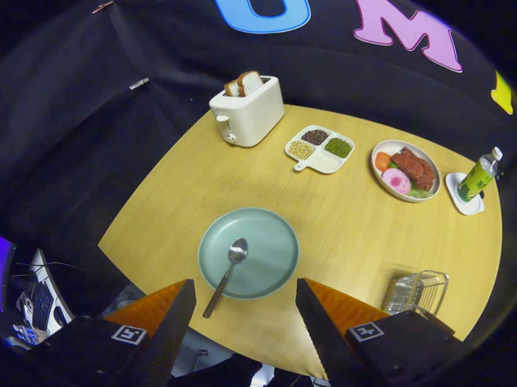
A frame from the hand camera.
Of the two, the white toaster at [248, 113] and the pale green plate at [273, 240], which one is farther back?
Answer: the white toaster
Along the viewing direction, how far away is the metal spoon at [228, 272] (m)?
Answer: 0.382 m
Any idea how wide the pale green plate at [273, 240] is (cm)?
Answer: 20.7 cm
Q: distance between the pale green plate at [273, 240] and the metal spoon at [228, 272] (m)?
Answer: 0.117 m
